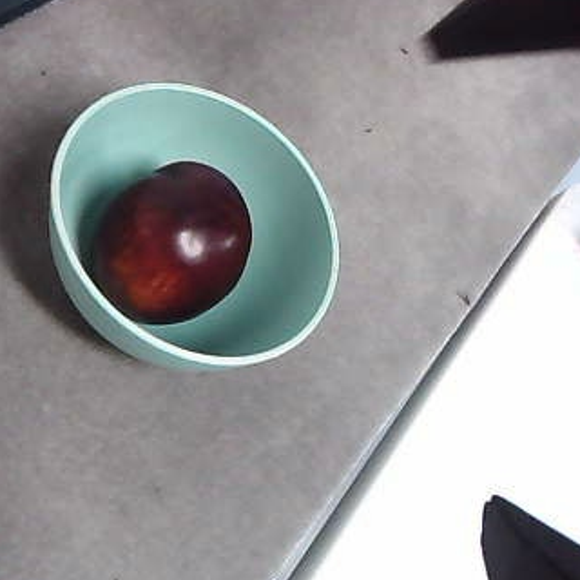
If the gripper's fingertips can go 43 cm, is the teal bowl located at (142, 129) close enough to reach in a straight line? Return JSON.
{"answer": true}
Is moving left what the apple must do to come in line with the stationary gripper? Return JSON.
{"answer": false}
Which way does the apple have to go in the picture to reach the teal bowl located at (142, 129)? Up or down? Return JSON.
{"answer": "up"}
